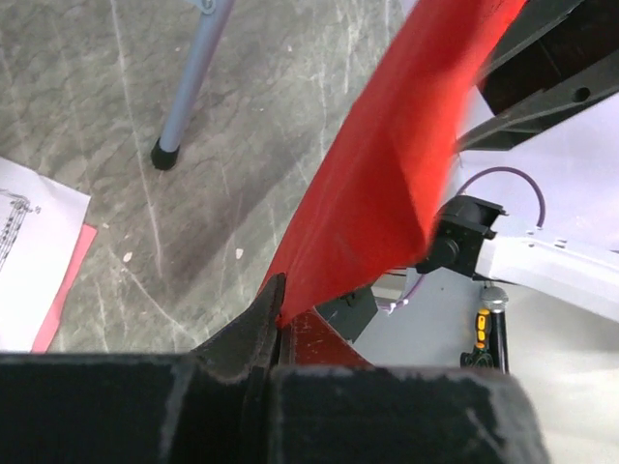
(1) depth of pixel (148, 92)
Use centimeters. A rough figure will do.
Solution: 32 cm
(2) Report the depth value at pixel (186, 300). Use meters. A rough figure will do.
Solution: 0.35 m
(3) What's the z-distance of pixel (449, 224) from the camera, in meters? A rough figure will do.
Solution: 0.45 m
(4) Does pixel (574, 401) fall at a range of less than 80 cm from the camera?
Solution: No
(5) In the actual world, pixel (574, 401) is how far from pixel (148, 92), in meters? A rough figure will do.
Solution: 1.28 m
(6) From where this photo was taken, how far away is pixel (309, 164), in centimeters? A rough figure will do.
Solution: 46 cm
